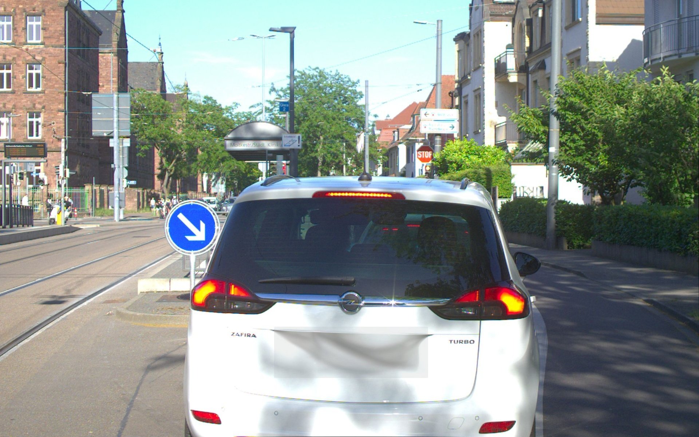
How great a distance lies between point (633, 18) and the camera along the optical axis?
162 feet

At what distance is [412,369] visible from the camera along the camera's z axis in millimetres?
5901

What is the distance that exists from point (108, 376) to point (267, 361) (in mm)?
5065

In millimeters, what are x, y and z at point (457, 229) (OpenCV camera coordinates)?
(523, 75, 5909)

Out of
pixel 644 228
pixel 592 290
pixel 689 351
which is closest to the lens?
pixel 689 351

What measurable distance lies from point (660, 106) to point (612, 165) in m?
5.10

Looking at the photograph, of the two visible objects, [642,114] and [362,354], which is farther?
[642,114]

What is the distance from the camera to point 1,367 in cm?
1119

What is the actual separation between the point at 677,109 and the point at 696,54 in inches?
319

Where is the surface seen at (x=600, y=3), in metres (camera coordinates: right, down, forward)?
(10.06, -8.30, 49.53)

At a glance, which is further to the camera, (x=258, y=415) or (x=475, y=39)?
(x=475, y=39)

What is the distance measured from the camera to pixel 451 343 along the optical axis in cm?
579

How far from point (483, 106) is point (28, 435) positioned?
64486 millimetres

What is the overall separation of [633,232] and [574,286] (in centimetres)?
679

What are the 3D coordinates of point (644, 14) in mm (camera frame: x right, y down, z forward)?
(11780, -7868, 49498)

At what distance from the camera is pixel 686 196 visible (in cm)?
2891

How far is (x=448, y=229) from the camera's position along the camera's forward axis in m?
5.87

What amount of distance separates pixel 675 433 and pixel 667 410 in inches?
40.1

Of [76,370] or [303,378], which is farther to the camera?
[76,370]

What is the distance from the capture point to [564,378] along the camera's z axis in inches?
435

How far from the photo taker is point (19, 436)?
26.1 feet

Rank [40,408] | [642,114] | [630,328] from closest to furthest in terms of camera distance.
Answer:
[40,408], [630,328], [642,114]

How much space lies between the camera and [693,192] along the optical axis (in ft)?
95.5
